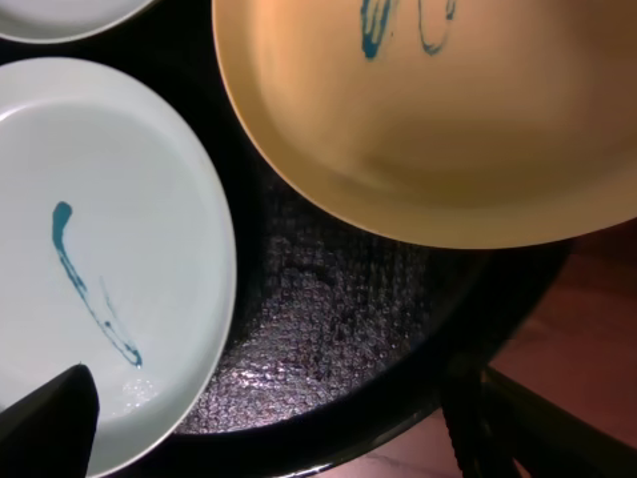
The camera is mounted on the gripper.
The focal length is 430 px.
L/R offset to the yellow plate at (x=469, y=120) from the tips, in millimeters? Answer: right 73
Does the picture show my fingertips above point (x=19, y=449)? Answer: Yes.
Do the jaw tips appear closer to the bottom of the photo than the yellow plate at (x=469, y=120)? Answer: Yes.
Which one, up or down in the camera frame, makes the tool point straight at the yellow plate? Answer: up
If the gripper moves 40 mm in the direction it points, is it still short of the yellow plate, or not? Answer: Yes.
